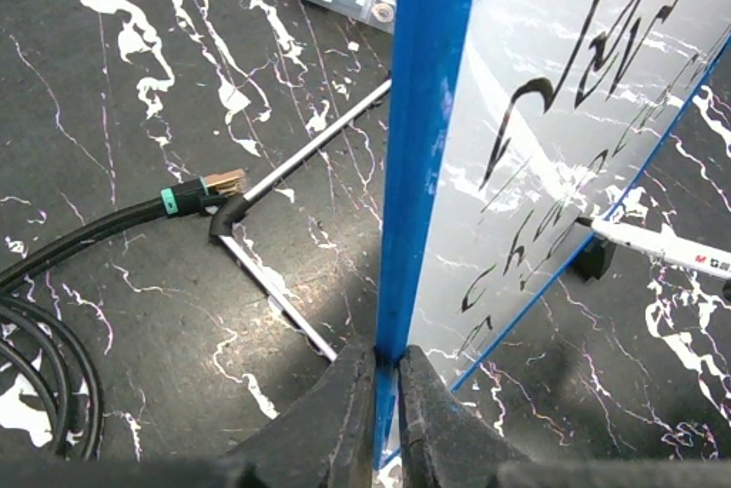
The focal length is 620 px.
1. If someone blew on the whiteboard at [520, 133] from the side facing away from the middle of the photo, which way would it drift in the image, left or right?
left
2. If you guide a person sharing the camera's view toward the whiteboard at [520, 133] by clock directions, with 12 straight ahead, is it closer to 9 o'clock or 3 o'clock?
3 o'clock
